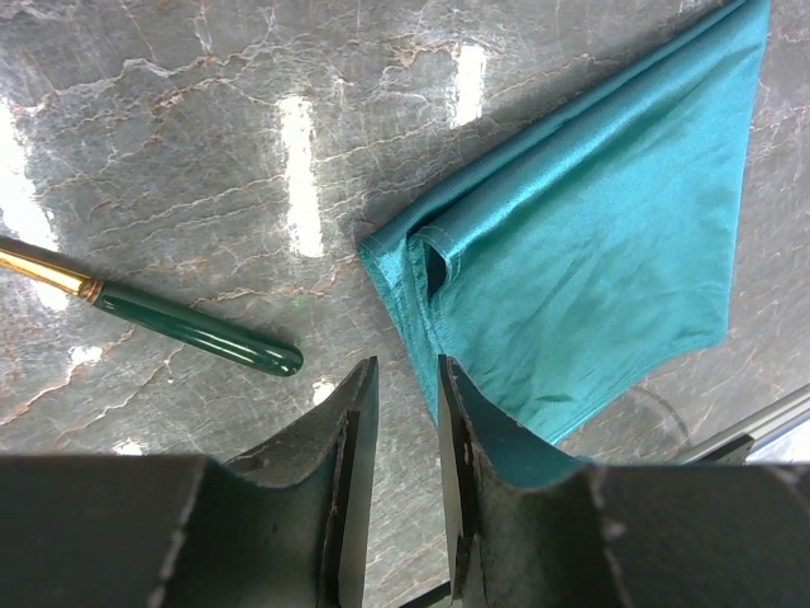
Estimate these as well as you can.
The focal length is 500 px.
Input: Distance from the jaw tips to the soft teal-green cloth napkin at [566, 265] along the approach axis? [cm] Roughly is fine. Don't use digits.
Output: twelve centimetres
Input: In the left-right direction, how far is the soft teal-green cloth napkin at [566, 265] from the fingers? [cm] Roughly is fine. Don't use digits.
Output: right by nine centimetres
